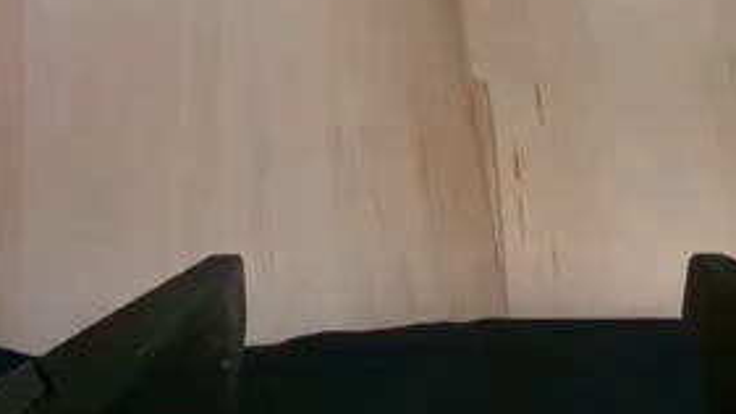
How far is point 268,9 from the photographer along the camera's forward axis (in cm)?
24.1

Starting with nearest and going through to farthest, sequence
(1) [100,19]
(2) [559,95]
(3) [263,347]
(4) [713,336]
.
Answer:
(4) [713,336]
(3) [263,347]
(1) [100,19]
(2) [559,95]

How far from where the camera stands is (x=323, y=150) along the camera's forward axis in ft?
0.769

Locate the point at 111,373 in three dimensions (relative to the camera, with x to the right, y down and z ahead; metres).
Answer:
(-0.021, 0.014, 0.073)

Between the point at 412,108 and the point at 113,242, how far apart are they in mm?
89

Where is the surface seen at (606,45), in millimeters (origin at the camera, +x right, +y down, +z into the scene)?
(76, -52, 267)

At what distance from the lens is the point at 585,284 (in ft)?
0.797

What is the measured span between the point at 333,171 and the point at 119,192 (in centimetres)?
5.6

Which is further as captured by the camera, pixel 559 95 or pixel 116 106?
pixel 559 95

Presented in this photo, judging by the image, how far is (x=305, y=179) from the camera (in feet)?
0.758

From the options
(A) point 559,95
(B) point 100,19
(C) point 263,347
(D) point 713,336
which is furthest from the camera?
(A) point 559,95

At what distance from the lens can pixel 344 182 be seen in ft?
0.766

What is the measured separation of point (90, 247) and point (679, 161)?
17.4 cm

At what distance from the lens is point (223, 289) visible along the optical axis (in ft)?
0.311

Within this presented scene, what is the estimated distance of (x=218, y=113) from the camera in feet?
0.754

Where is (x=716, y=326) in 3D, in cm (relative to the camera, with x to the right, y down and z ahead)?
(4.1, 1.4, 9.9)

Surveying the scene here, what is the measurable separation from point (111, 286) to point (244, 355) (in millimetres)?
38

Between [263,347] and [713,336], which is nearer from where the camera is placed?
[713,336]

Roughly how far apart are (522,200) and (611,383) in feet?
0.182

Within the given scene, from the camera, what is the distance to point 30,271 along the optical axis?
0.208 m

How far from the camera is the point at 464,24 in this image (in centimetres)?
25.6
